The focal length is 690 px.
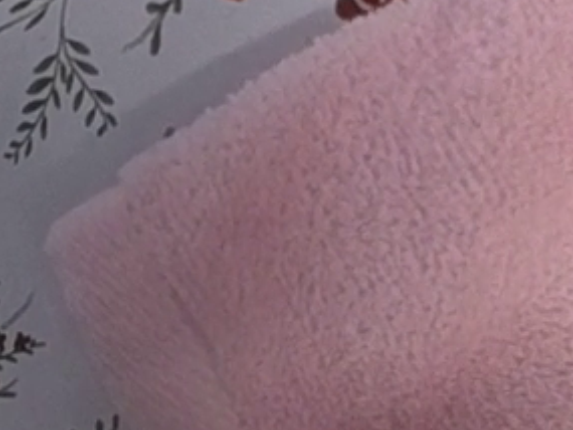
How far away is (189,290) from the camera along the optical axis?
0.412 feet

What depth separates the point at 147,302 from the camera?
0.128m

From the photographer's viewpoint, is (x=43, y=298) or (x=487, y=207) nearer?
(x=487, y=207)

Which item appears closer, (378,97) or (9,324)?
(378,97)

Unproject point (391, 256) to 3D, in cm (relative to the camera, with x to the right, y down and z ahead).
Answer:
(1.8, 0.7, 11.5)

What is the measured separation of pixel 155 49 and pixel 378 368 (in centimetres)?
7.5

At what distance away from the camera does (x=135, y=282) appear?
0.424 feet

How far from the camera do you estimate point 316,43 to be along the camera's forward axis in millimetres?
124

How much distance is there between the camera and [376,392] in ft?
0.371

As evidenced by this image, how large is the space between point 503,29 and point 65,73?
0.089 meters

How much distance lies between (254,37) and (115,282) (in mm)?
54

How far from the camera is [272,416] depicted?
0.389 feet

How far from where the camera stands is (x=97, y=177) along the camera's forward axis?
0.134 meters

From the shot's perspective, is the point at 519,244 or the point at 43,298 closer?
the point at 519,244

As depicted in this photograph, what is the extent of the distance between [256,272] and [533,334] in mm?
49

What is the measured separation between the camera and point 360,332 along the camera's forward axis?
0.377ft

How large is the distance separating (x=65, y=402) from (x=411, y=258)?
7.5cm

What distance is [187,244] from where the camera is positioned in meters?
0.126

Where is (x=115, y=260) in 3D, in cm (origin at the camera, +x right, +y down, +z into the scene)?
(-3.3, 0.9, 13.1)

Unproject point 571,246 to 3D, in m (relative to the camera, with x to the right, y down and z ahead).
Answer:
(0.047, 0.005, 0.107)
